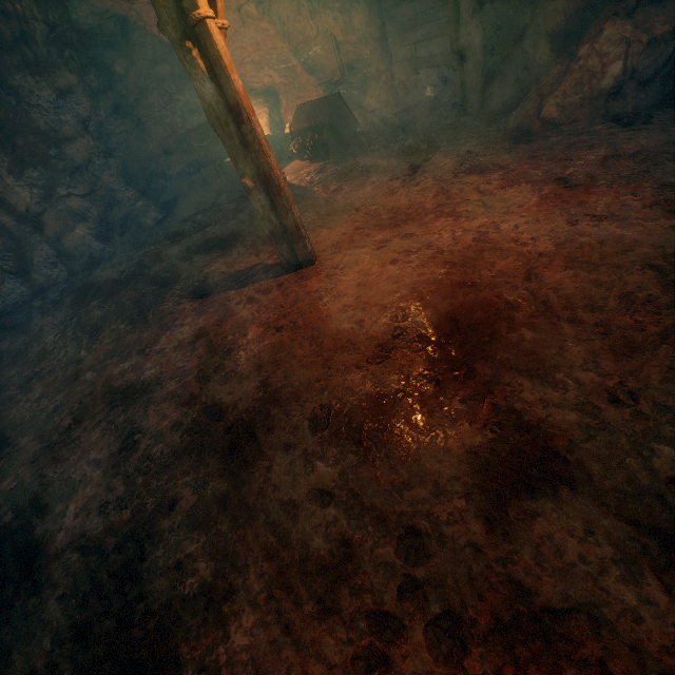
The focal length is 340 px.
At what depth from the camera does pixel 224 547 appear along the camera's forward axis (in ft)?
8.06

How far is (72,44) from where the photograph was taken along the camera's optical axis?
8562 millimetres

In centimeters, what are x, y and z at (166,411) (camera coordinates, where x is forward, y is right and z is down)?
(378, -192, 83)

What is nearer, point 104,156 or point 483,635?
point 483,635

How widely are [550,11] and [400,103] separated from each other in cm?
472

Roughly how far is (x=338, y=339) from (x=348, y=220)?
299cm

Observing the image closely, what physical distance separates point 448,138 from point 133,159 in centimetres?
972

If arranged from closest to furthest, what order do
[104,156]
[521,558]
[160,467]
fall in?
[521,558] < [160,467] < [104,156]

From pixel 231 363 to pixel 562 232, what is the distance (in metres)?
4.07

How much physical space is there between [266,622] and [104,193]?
11609 millimetres

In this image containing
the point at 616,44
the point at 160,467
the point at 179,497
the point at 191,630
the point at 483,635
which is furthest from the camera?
the point at 616,44

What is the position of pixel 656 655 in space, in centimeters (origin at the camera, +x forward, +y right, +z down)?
(145, 137, 136)

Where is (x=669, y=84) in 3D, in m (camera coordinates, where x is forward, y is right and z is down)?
(5.33, 5.24, -3.99)

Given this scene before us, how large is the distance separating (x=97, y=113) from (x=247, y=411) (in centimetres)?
1139

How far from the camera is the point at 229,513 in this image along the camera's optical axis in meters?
2.65

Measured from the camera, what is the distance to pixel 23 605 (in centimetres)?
269

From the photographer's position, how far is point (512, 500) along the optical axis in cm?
206

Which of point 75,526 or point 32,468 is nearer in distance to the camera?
point 75,526

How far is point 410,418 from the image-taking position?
8.68ft

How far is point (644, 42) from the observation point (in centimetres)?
476

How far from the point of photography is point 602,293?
2955mm

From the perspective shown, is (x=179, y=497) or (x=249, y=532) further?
(x=179, y=497)

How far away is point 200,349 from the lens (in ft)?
14.8
